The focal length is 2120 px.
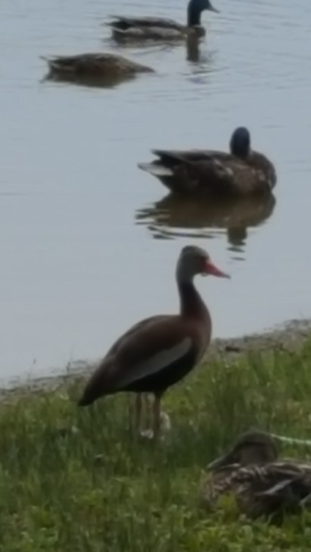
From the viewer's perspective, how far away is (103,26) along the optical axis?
2673cm

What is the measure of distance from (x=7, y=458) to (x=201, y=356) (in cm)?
103

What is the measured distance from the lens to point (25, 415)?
9384mm

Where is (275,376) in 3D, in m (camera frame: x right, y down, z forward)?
(0.58, 0.48, 10.19)

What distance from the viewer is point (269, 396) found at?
31.4ft

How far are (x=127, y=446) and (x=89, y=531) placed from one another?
1320mm

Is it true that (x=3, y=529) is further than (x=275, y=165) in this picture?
No

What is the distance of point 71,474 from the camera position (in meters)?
7.86

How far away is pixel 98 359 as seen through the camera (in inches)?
480

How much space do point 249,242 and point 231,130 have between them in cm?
408

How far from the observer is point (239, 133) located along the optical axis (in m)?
18.3

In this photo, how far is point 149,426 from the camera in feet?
29.2

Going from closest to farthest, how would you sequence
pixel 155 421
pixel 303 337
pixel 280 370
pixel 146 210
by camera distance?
1. pixel 155 421
2. pixel 280 370
3. pixel 303 337
4. pixel 146 210

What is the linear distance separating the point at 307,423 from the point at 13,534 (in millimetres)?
2160

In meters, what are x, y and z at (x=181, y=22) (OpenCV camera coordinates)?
(0.34, -3.28, 27.39)

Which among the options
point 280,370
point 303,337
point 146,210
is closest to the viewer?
point 280,370

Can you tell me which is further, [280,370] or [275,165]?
[275,165]

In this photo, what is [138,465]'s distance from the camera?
8.04 meters

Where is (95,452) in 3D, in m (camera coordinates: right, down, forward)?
(-0.24, 0.69, 8.32)

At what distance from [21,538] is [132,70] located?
54.8ft

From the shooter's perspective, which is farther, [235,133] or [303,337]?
[235,133]

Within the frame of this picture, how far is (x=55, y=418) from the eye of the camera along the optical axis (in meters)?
9.31

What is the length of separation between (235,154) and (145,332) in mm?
9450
